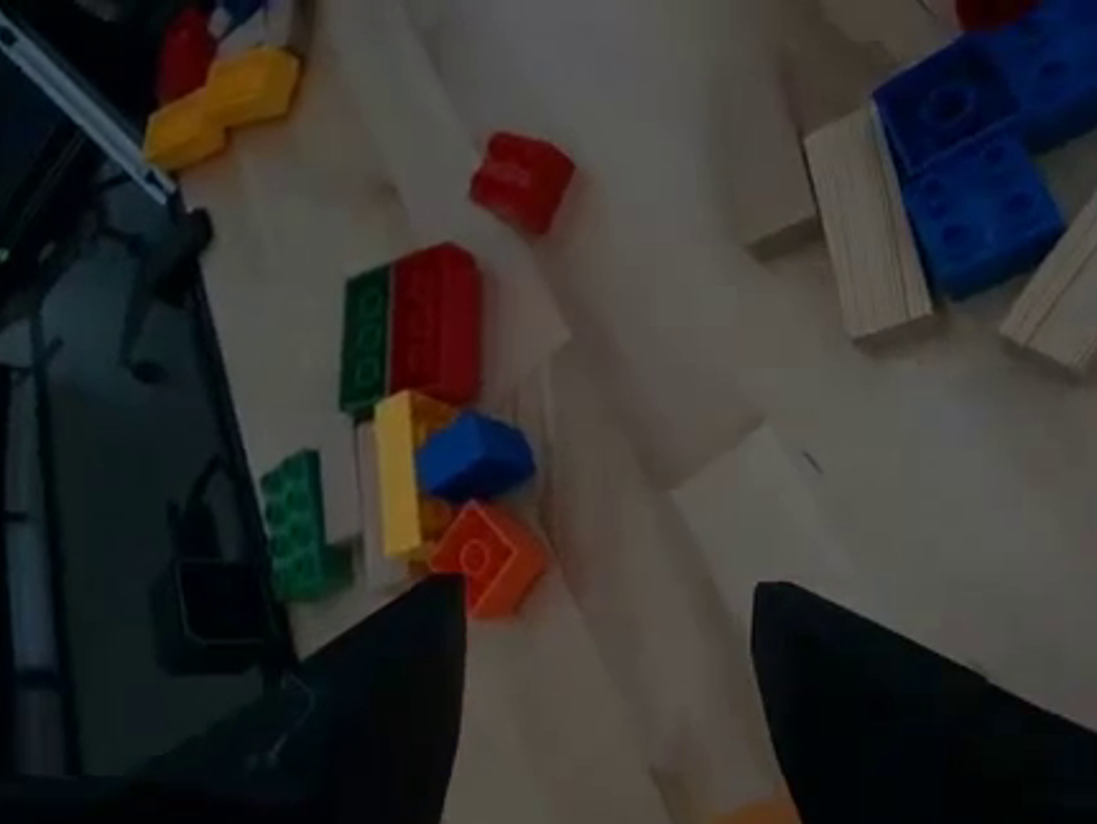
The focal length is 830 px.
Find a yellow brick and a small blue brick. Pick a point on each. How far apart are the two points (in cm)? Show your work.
Yellow brick: pixel (412, 417), depth ~ 32.7 cm
Small blue brick: pixel (473, 460), depth ~ 30.1 cm
Gap in the image plane ~ 3.1 cm
Depth gap = 32.7 - 30.1 = 2.6 cm
Straight-line distance = sqrt(gap in the image plane**2 + depth gap**2) = sqrt(3.1**2 + 2.6**2) = 4.0 cm
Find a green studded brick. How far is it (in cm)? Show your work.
Location: (366, 332)
Edge pixels: (362, 419), (369, 272)
Size in the image = sqrt((369 - 362)**2 + (419 - 272)**2) = 147 px
True size ~ 6.8 cm
Distance = focal length * true size / size in the image = 830 * 6.8 / 147 = 38.4 cm
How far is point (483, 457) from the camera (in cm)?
30.1
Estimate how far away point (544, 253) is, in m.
0.343
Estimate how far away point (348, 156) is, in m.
0.437
